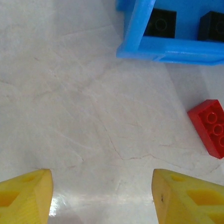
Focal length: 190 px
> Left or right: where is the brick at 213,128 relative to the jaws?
right
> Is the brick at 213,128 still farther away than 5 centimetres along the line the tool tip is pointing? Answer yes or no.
yes
